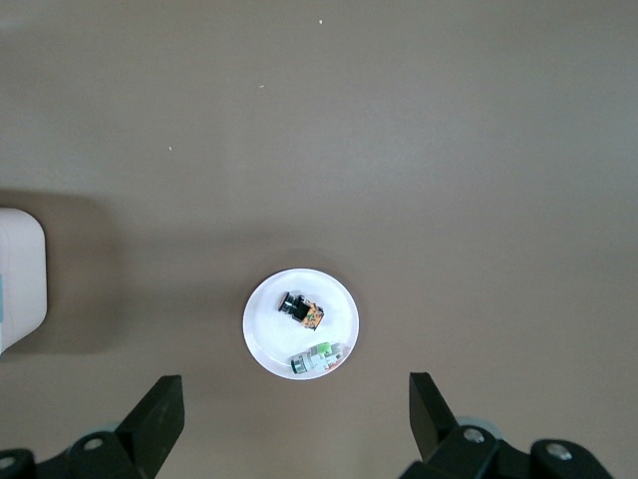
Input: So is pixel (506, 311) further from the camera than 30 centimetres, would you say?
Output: yep
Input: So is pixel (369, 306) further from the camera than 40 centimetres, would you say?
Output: yep
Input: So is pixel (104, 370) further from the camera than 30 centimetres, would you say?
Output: yep
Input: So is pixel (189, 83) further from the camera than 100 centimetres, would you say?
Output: nope
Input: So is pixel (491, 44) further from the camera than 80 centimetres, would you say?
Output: nope
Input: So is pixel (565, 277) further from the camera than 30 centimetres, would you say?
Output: yep
